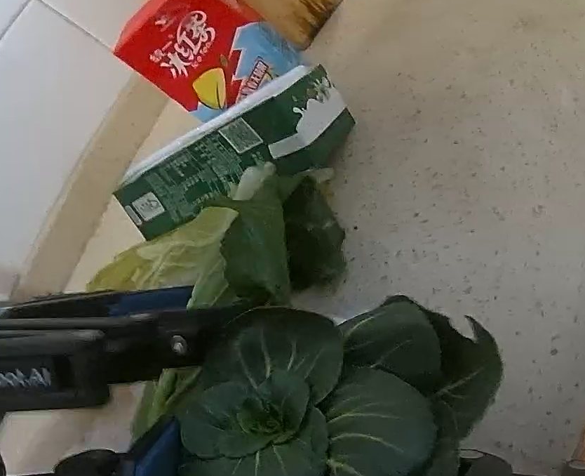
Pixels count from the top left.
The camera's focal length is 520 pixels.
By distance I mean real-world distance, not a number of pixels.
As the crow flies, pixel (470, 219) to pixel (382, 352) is 10.1cm.
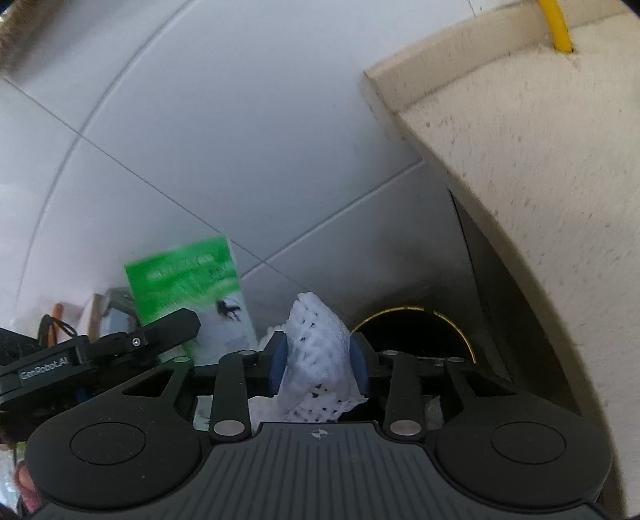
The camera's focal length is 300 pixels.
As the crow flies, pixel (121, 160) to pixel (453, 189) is 26.1cm.
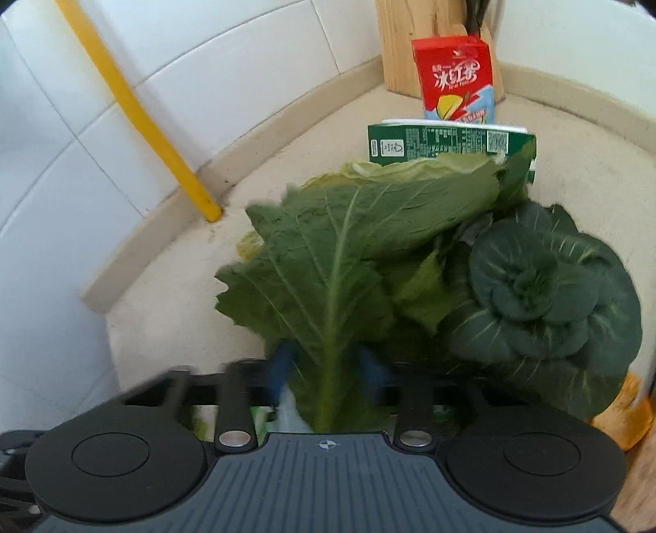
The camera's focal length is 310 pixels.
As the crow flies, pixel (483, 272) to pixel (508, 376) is 4.3cm.
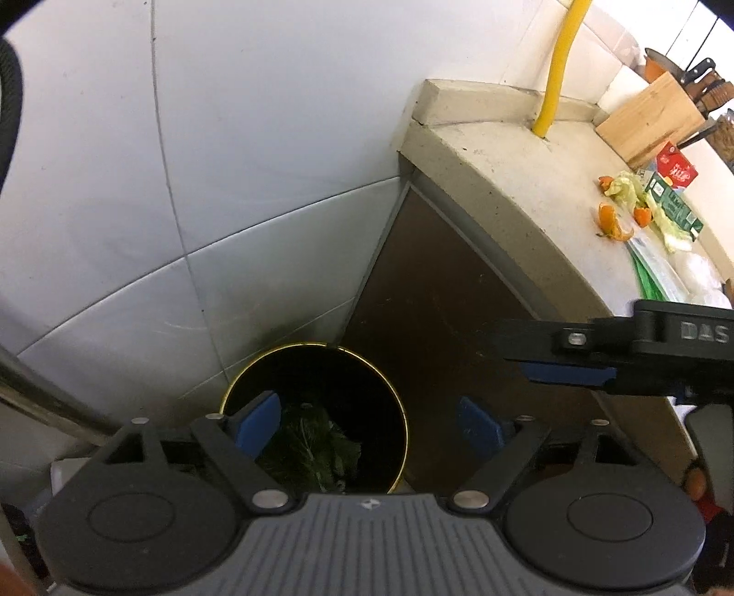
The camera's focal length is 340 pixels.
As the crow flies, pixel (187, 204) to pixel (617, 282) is 32.1cm.
